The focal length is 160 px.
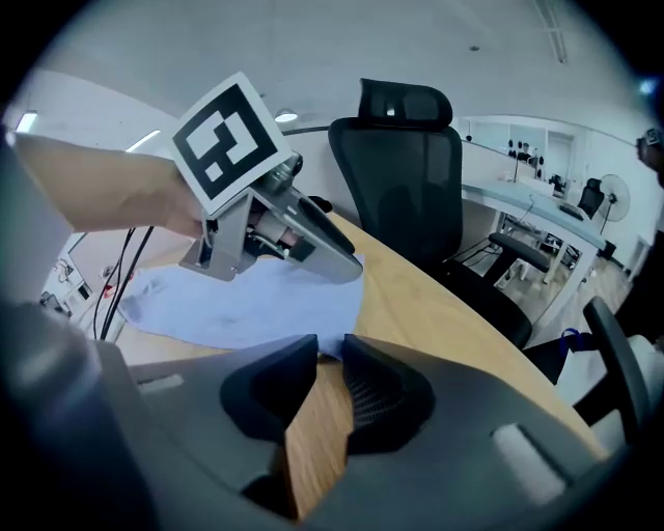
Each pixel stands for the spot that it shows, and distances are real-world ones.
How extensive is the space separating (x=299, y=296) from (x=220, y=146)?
139mm

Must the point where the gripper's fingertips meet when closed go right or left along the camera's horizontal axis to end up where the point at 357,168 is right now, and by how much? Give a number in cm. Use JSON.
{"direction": "right", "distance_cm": 8.4}

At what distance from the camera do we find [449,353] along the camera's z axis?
86 millimetres

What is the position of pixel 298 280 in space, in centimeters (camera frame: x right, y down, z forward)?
(-3.8, 2.4, 17.6)

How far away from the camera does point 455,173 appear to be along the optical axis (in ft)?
1.51

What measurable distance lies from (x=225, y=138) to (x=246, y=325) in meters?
0.15

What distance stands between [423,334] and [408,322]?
1.6cm

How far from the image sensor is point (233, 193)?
7.9 cm

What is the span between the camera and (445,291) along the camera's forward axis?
0.440ft

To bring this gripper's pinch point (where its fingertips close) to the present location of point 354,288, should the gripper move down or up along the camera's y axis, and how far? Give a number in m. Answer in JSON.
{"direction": "up", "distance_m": 0.023}

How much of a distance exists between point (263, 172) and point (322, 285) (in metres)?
0.12

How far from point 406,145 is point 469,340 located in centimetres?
55.9

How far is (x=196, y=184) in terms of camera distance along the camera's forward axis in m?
0.07

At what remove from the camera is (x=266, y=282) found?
0.18 m

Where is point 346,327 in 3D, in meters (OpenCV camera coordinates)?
(0.012, 0.055, 0.121)

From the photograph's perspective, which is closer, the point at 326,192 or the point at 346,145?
the point at 346,145

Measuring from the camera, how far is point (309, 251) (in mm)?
125

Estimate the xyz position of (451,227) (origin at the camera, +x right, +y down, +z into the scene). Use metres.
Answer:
(0.473, -0.124, 0.525)

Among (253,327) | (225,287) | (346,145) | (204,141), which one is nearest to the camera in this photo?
(204,141)

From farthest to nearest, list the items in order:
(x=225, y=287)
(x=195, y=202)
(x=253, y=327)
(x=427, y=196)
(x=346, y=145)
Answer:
1. (x=427, y=196)
2. (x=346, y=145)
3. (x=225, y=287)
4. (x=253, y=327)
5. (x=195, y=202)

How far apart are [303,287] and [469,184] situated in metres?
0.92

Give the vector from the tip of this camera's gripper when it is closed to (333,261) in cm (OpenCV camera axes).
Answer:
(0.9, -5.1, 2.5)

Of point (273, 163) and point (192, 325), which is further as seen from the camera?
point (192, 325)

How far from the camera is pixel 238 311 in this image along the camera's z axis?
0.15 metres

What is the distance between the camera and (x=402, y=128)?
0.40m

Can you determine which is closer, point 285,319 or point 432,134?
point 285,319

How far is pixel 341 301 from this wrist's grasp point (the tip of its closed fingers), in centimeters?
4.2
